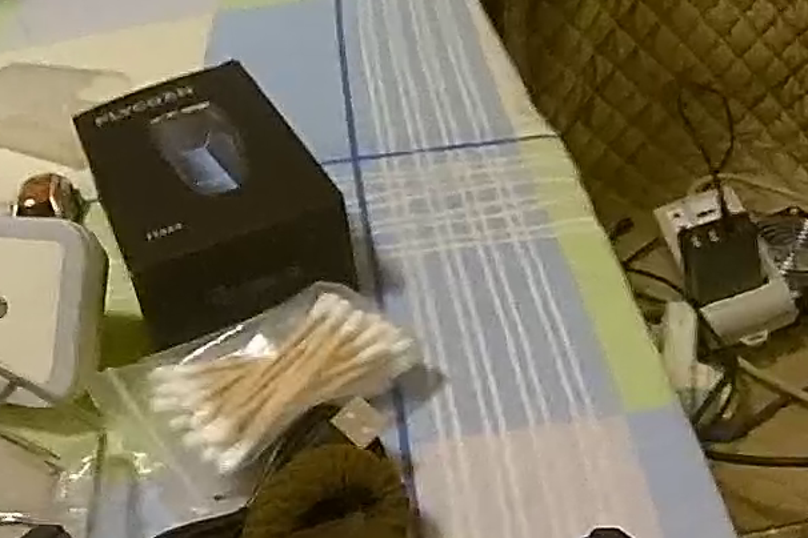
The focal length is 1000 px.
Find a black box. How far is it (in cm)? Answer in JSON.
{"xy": [227, 217], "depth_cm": 34.6}
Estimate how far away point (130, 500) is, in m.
0.31
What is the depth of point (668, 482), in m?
0.29
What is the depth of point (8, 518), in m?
0.27
